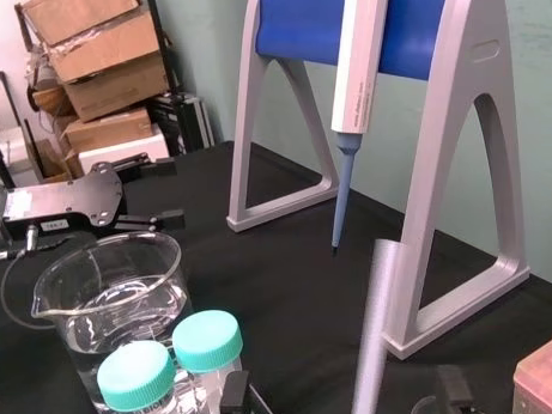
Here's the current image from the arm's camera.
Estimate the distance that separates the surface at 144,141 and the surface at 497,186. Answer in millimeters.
About 1543 millimeters.
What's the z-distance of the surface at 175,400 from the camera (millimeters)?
About 234 millimeters.
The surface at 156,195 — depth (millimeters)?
About 723 millimeters.
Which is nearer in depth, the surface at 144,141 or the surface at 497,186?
The surface at 497,186.
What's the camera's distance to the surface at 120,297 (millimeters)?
About 352 millimeters.
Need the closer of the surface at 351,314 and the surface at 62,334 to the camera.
The surface at 62,334.
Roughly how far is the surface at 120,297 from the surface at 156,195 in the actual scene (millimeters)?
About 386 millimeters.
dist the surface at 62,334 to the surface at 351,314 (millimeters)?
About 232 millimeters.
